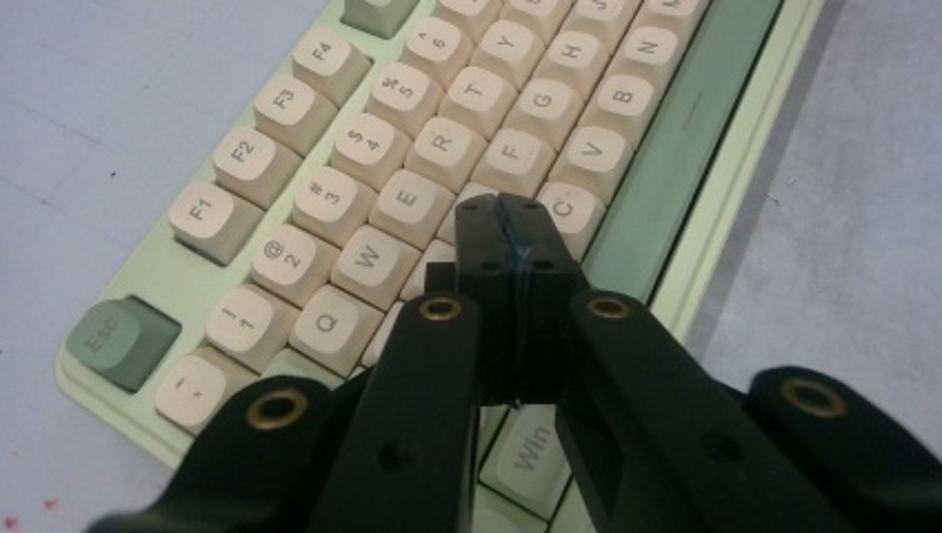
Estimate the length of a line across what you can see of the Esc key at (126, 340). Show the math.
True span ≈ 2.0 cm
Endpoints: (86, 314), (158, 362)
Span in the image = √((158 - 86)² + (362 - 314)²) = 87 px
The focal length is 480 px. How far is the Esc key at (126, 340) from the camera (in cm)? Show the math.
Depth = focal length × true span / span in the image = 480 × 2.0 / 87 = 11.0 cm
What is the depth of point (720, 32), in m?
0.136
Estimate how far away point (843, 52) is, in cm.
15.9
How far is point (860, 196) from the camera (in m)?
0.141
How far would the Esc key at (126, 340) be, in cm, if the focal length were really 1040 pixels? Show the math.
Depth = focal length × true span / span in the image = 1040 × 2.0 / 87 = 23.9 cm
